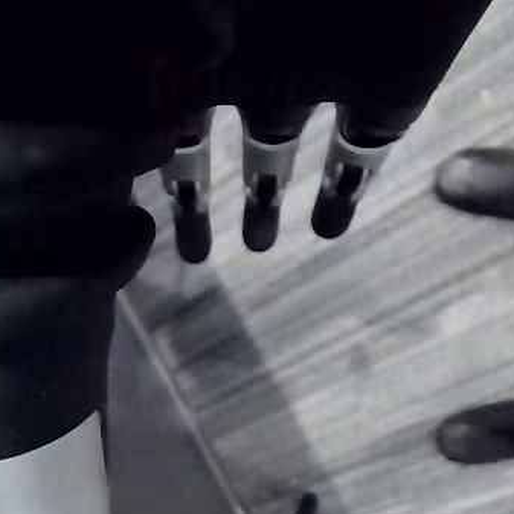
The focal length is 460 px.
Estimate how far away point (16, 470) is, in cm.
6.2
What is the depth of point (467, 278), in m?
0.518
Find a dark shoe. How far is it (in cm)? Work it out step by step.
Location: (499, 183)
Endpoints: (499, 217), (501, 148)
Span in pixels = √((501 − 499)² + (217 − 148)²) = 69 px
Actual span ≈ 7.0 cm
Distance = focal length × actual span ÷ span in pixels = 460 × 7.0 ÷ 69 = 46.7 cm
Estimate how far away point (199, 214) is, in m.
0.153
